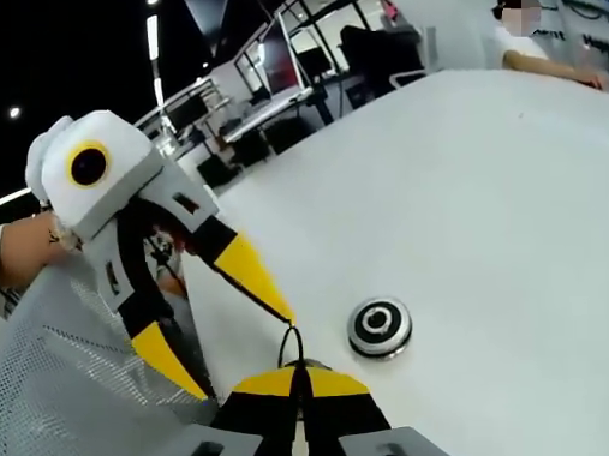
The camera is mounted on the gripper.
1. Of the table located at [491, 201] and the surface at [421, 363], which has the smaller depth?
surface at [421, 363]
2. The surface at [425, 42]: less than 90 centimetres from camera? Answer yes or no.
no
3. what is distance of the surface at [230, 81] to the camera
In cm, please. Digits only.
463.4
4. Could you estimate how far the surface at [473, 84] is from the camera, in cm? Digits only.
50.4
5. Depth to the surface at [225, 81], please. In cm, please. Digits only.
459.5
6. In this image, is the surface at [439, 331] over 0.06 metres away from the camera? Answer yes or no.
yes
